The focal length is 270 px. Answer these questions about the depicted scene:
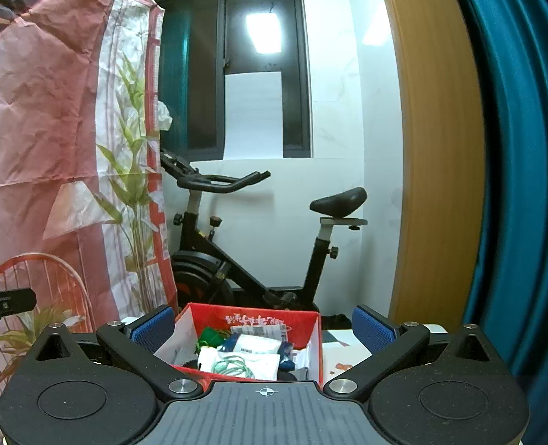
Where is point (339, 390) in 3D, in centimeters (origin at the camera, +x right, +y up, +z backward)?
(1.5, -3.7, -5.1)

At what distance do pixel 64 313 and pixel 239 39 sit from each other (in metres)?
1.655

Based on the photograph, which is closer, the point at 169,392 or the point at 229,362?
the point at 169,392

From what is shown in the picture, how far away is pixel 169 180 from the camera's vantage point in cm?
138.4

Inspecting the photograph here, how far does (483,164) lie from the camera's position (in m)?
0.721

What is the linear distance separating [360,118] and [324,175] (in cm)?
36.6

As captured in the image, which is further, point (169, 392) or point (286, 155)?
point (286, 155)

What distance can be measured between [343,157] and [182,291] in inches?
41.04

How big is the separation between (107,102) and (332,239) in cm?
121.7

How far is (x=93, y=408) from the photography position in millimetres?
37

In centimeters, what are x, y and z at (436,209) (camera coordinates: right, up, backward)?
(52.6, 5.1, -77.2)

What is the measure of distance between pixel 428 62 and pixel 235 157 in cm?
111.3

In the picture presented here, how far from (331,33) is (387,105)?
2.198 feet

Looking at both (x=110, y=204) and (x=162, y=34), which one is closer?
(x=110, y=204)

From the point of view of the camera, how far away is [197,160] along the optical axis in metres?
1.506

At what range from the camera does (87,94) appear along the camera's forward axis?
1.812 ft

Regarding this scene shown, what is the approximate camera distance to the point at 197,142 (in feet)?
5.027

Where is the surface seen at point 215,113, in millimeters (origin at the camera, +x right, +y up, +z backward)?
(-341, 646, -1492)

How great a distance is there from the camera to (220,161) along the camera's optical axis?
1427 millimetres

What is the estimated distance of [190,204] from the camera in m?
1.163

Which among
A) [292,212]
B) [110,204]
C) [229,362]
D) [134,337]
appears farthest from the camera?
[292,212]

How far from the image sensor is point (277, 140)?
1482 millimetres

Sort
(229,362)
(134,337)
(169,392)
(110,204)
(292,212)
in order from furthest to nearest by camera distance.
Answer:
1. (292,212)
2. (110,204)
3. (229,362)
4. (134,337)
5. (169,392)
